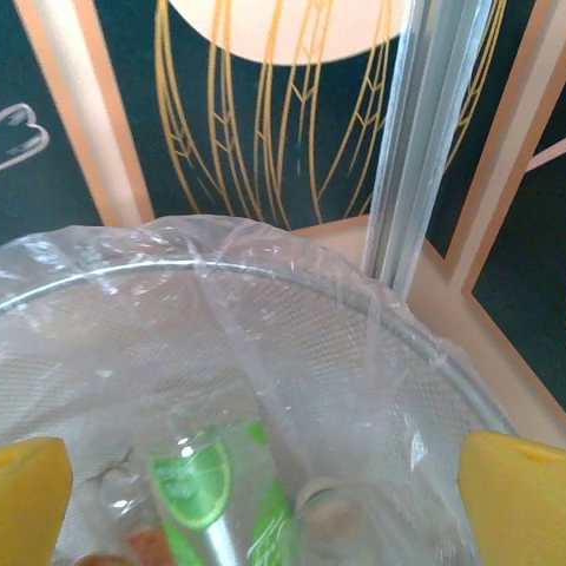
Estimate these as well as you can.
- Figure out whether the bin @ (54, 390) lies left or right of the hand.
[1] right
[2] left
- 2
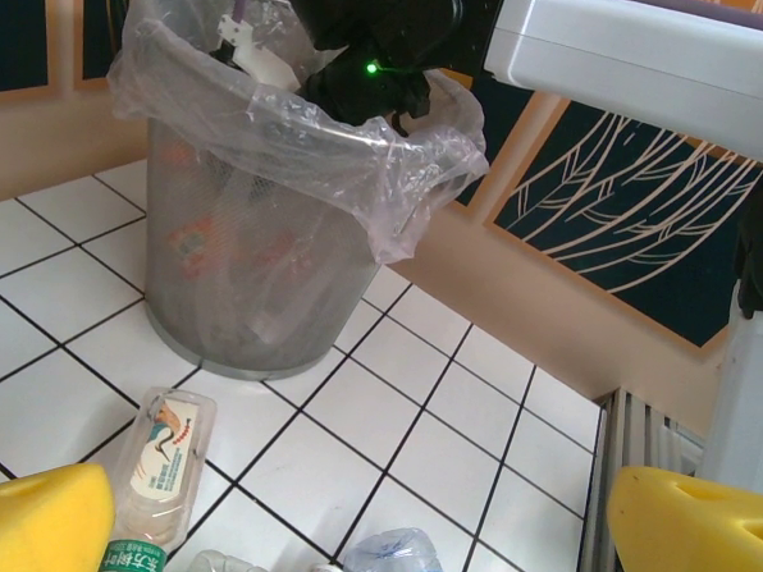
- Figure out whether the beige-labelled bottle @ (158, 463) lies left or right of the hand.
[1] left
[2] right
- 1
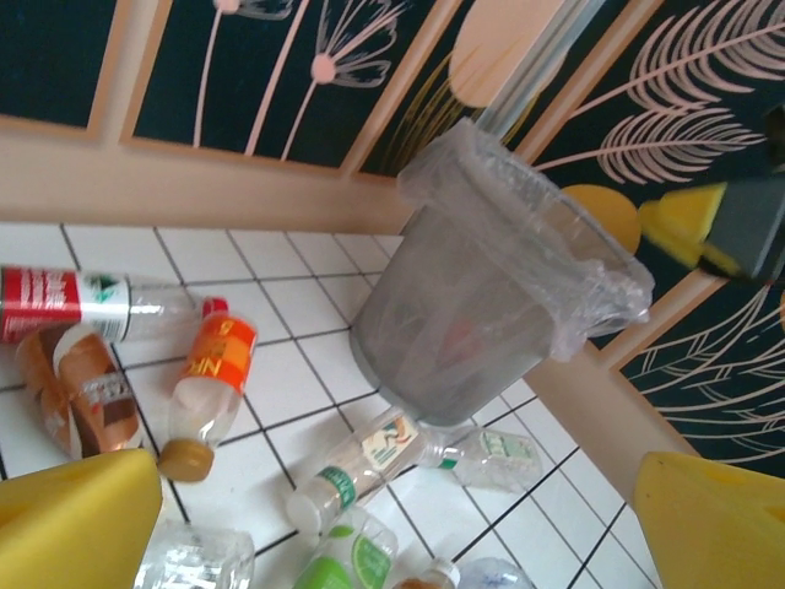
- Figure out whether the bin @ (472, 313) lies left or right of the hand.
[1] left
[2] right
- 2
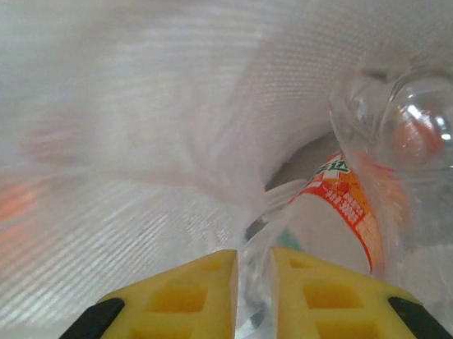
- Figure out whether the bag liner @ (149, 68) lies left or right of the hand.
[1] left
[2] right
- 1
